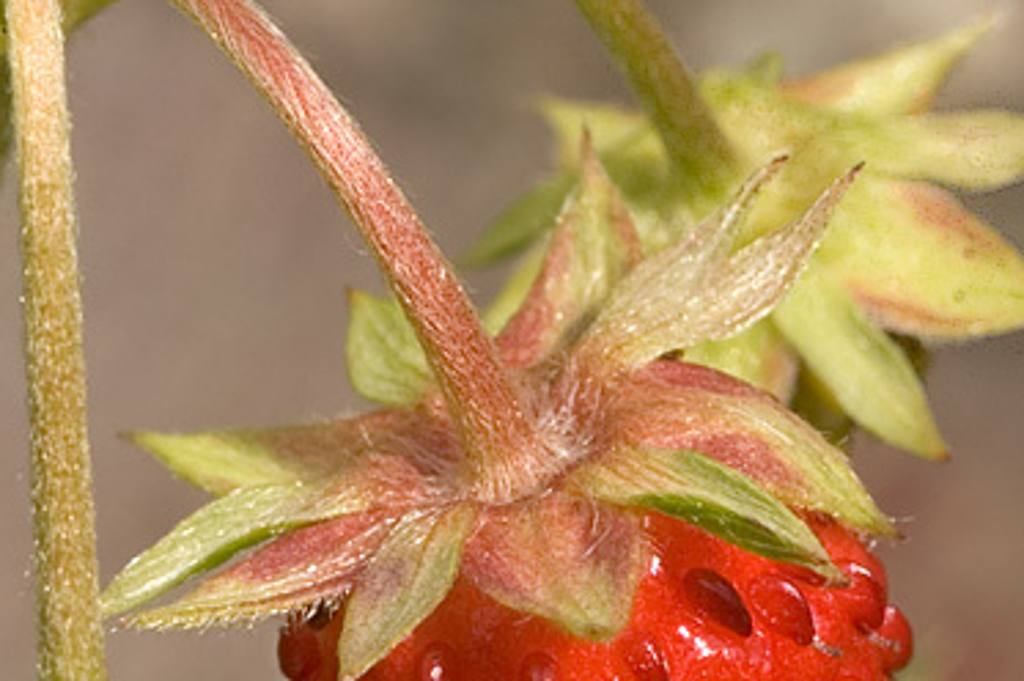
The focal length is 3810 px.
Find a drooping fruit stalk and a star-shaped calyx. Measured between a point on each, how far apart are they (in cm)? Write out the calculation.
Drooping fruit stalk: at (53, 330), depth ≈ 7.2 cm
Star-shaped calyx: at (553, 462), depth ≈ 7.7 cm
Offset across the image ≈ 1.0 cm
Depth offset = 7.7 − 7.2 = 0.5 cm
Distance = √(offset across the image² + depth offset²) = √(1.0² + 0.5²) = 1.1 cm
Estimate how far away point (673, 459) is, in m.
0.076
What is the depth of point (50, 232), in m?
0.073
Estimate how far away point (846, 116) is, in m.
0.089
